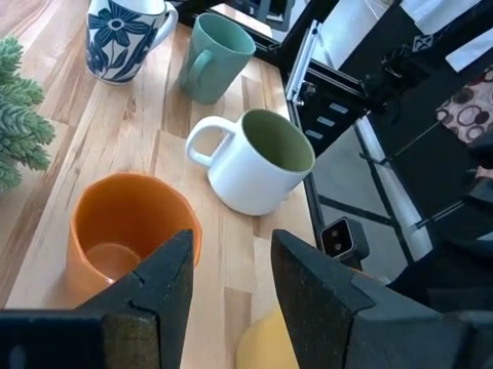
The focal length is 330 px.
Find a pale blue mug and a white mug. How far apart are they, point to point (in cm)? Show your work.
Pale blue mug: at (129, 25), depth ≈ 37.2 cm
White mug: at (260, 162), depth ≈ 33.9 cm
Offset in the image plane ≈ 21.1 cm
Depth offset = 37.2 − 33.9 = 3.3 cm
Straight-line distance = √(offset in the image plane² + depth offset²) = √(21.1² + 3.3²) = 21.4 cm
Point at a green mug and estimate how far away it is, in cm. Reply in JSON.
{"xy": [221, 47], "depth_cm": 42.3}
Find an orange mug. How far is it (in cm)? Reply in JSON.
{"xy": [133, 211], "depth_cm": 26.9}
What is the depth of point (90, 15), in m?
0.377
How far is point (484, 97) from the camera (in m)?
1.862
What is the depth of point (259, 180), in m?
0.354
